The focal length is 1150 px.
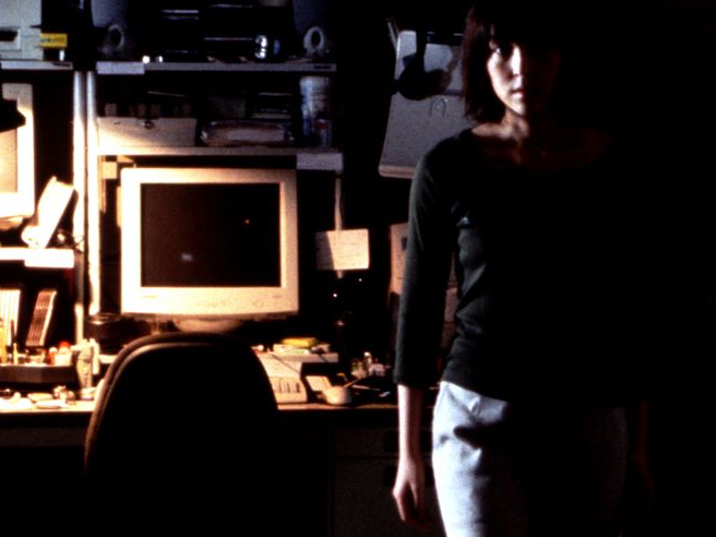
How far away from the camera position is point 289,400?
2.88 m

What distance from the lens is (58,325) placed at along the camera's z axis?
10.7 feet

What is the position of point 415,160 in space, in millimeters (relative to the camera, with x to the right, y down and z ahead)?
(162, -307, 3298)

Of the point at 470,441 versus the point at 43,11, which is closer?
the point at 470,441

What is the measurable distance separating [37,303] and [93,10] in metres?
0.83

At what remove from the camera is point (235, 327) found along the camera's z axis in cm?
318

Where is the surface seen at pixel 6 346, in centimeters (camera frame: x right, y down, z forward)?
(-96, 21, 308)

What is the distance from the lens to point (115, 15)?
3.09 metres

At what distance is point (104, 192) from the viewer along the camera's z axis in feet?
10.7

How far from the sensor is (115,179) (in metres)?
3.25

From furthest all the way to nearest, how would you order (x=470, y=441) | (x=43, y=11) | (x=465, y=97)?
(x=43, y=11) > (x=465, y=97) > (x=470, y=441)

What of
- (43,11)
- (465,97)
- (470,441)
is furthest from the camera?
(43,11)

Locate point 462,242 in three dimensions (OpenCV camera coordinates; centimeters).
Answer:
(16, -4, 182)

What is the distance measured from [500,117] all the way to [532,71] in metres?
0.23

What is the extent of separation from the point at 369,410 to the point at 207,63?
3.44 feet

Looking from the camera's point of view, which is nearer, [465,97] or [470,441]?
[470,441]

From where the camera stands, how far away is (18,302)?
3148mm

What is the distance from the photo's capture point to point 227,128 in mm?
3167

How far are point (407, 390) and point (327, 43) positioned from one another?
162 centimetres

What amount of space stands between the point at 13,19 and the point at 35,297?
0.79 metres

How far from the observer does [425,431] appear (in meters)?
2.95

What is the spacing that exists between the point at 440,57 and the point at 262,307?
2.86ft
